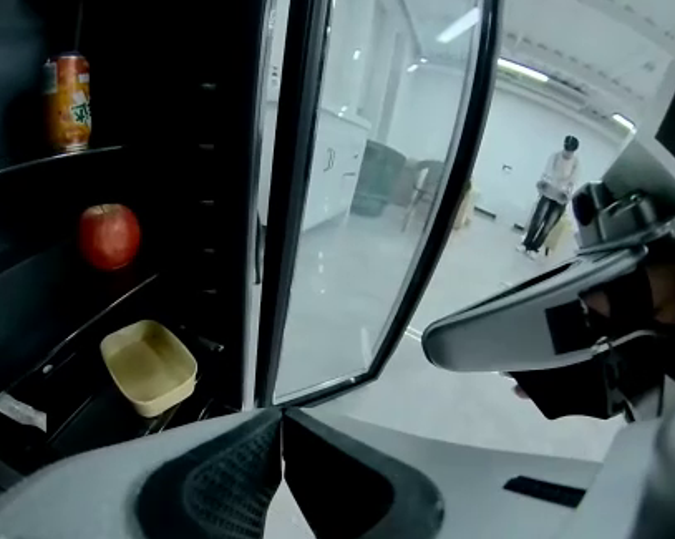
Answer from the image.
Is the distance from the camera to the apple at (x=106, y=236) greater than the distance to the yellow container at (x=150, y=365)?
No.
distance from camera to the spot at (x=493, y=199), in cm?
440.0cm.
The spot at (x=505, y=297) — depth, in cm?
10.4cm.
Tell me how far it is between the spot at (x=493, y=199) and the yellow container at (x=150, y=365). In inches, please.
211.8in.
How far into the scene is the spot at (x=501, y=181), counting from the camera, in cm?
425.3cm.
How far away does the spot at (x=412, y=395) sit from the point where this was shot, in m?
0.751m.
